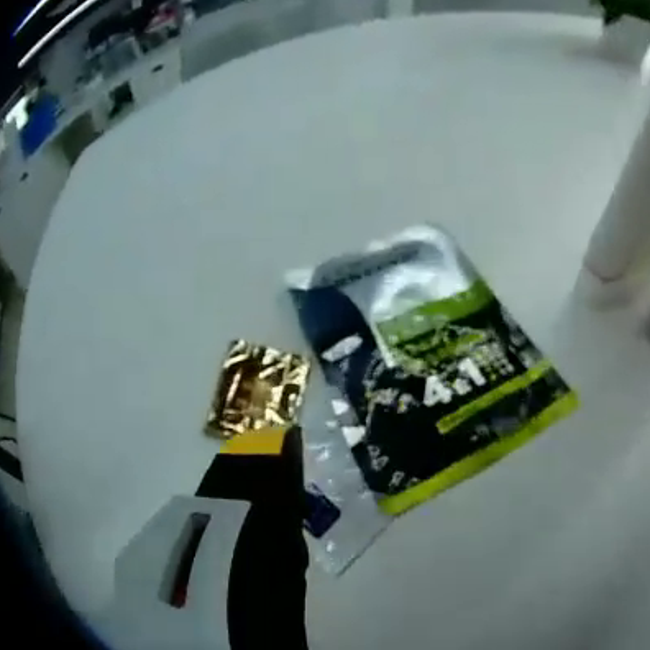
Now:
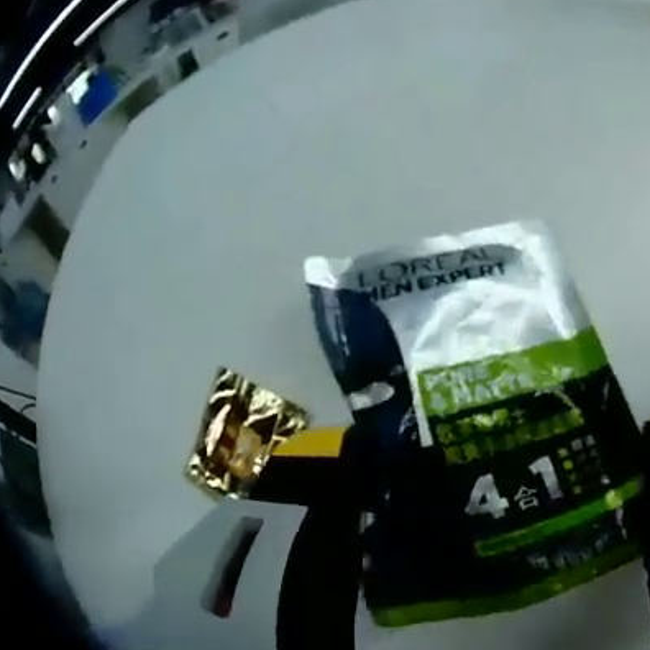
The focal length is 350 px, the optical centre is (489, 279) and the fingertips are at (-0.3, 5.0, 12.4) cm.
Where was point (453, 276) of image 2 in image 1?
[386, 264]
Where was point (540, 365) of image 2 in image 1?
[452, 307]
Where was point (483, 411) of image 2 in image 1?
[422, 338]
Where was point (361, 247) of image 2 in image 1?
[320, 252]
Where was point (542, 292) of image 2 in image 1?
[445, 266]
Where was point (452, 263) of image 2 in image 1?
[384, 257]
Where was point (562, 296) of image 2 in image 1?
[459, 266]
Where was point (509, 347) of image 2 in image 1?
[430, 299]
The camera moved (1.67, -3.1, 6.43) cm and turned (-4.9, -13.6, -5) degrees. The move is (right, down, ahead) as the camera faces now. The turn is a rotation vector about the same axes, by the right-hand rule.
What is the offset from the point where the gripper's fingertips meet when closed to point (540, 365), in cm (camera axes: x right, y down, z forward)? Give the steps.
In image 1: (452, 307)
Lens distortion: small
Corrected for the turn = (452, 307) rotated by (4.9, 13.6, 5) degrees = (534, 277)
Parallax in y = 277 - 365 = -88 px
Pixels from centre = 277 - 279 = -2 px
Depth = (focal length * move down - pixels from centre * move ahead) / parallax = (350 * (-3.1) - (-2) * 6.43) / (-88) = (-1085 - (-12.86)) / (-88) = -1072.14 / (-88) = 12.2 cm
Right of the camera = (x - centre x) * depth / focal length = (540 - 489) * 12.2 / 350 = 1.8 cm
Down from the camera = (y - centre y) * depth / focal length = (365 - 279) * 12.2 / 350 = 3.0 cm
From the fingertips = (right, down, depth) - fingertips = (1.8, 3.0, 12.2) - (-0.3, 5.0, 12.4) = (2.1, -2.0, -0.2) cm
Between the fingers? no
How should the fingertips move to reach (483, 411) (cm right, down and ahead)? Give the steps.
In image 1: (422, 338)
Lens distortion: small
Corrected for the turn = (422, 338) rotated by (4.9, 13.6, 5) degrees = (503, 304)
Parallax in y = 304 - 411 = -107 px
Pixels from centre = 304 - 279 = 25 px
Depth = (focal length * move down - pixels from centre * move ahead) / parallax = (350 * (-3.1) - 25 * 6.43) / (-107) = (-1085 - 160.75) / (-107) = -1245.75 / (-107) = 11.6 cm
Right of the camera: about -0.2 cm
Down from the camera: about 4.6 cm
From the fingertips = (right, down, depth) - fingertips = (-0.2, 4.6, 11.6) - (-0.3, 5.0, 12.4) = (0.1, -0.4, -0.8) cm
Between the fingers? yes
